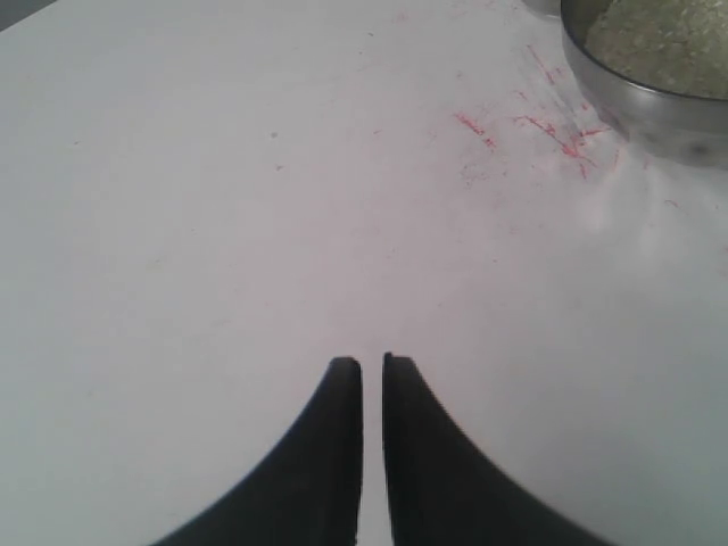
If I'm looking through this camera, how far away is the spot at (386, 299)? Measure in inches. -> Around 13.8 in
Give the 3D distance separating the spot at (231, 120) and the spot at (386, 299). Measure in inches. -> Around 9.1 in
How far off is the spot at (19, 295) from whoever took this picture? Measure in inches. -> Around 16.9 in
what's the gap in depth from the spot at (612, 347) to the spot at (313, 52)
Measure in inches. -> Around 8.0 in
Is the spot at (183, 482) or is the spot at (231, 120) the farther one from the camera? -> The spot at (231, 120)
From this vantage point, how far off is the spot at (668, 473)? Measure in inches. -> Around 10.1 in
